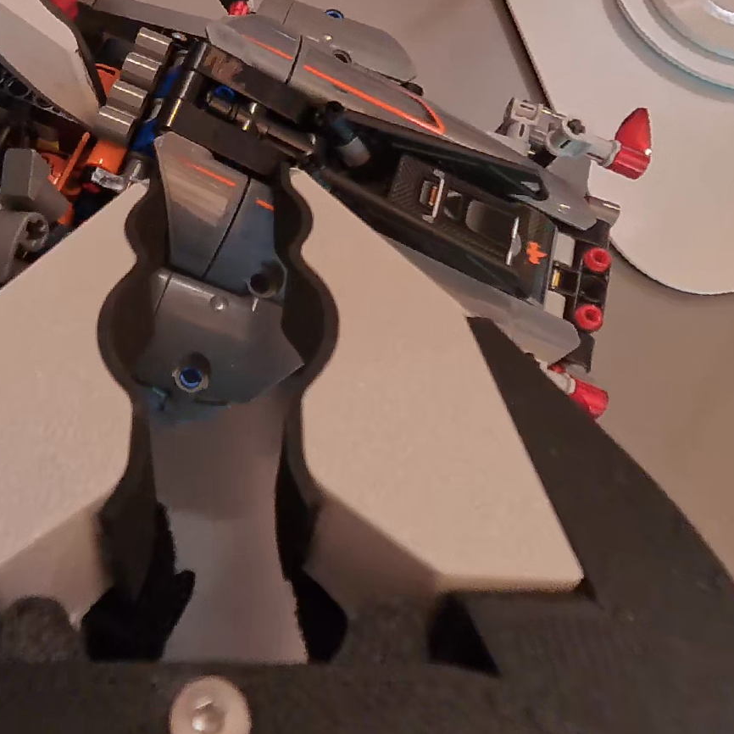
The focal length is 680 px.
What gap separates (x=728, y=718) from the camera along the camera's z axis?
67 millimetres

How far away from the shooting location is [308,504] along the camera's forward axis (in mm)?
75

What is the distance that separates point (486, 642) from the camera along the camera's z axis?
0.07 metres

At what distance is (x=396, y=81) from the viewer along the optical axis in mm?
176

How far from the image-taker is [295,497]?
79 mm

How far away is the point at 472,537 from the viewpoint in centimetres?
7.4

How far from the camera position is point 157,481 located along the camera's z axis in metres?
0.18

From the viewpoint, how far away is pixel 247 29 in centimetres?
14.8
